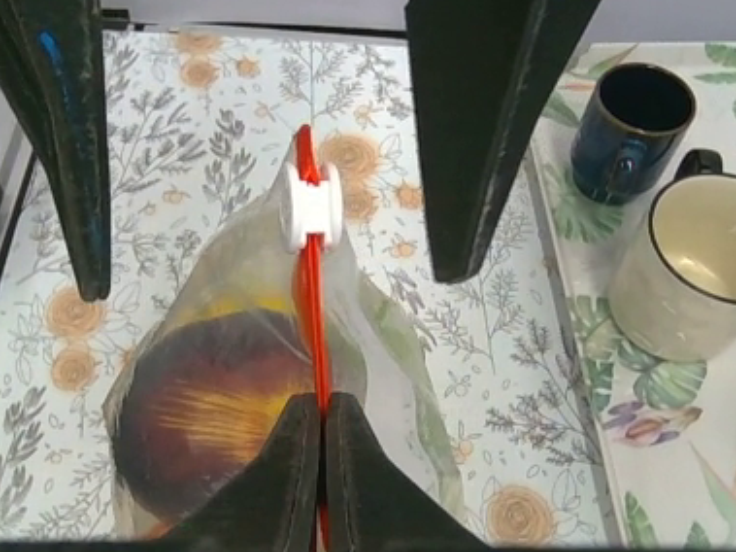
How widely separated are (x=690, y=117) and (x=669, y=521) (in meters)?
0.246

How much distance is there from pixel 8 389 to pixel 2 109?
235mm

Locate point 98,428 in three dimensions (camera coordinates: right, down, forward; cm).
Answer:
(-16.2, 9.2, 44.7)

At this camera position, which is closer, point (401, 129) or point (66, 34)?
point (66, 34)

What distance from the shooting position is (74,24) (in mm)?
120

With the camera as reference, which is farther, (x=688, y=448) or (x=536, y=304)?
(x=536, y=304)

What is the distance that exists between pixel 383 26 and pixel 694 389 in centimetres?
40.8

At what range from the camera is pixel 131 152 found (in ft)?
1.824

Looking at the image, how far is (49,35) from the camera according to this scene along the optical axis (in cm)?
11.9

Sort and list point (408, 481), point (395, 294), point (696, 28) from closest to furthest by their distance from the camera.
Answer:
1. point (408, 481)
2. point (395, 294)
3. point (696, 28)

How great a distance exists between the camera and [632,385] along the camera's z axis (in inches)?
18.93

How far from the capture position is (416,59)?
191mm

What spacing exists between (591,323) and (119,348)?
30.4 cm

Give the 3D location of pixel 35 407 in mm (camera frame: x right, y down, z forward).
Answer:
(-202, 80, 451)

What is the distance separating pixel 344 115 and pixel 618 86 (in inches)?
7.75

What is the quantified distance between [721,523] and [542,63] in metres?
0.381

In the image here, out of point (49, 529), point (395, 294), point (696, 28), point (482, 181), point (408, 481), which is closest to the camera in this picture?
point (408, 481)

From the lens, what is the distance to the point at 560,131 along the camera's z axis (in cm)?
58.8

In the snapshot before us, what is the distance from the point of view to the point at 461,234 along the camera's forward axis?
0.174m

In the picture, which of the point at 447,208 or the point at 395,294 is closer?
the point at 447,208

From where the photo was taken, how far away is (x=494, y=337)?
498 millimetres

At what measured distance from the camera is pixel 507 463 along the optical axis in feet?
1.493

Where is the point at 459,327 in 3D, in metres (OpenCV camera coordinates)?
(0.059, 0.034, 0.500)
